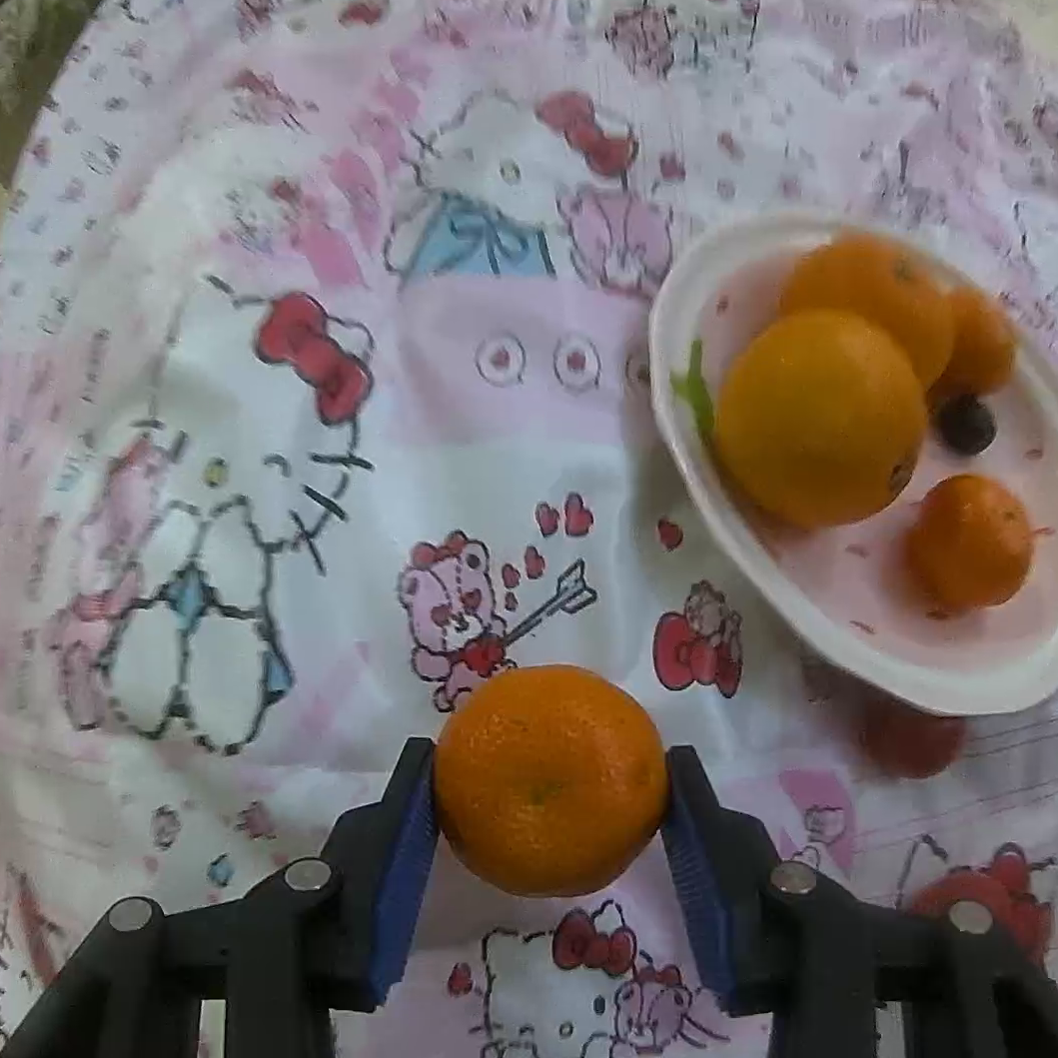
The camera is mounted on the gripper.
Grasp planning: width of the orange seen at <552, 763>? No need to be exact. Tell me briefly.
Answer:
0.04 m wide.
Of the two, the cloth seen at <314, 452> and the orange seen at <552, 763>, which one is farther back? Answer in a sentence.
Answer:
The cloth, it's more distant.
